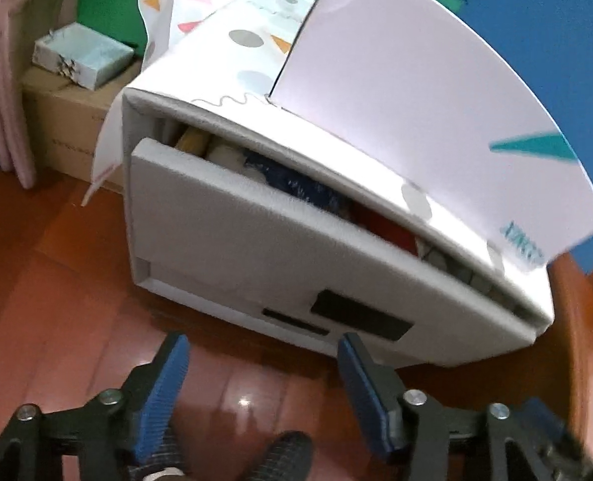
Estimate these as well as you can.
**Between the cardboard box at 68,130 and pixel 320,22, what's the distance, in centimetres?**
50.3

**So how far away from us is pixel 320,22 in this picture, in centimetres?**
13.4

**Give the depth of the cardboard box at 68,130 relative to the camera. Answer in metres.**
0.406

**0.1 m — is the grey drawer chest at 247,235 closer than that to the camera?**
No

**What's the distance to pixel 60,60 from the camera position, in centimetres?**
34.1

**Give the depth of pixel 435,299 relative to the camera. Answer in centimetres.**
22.6

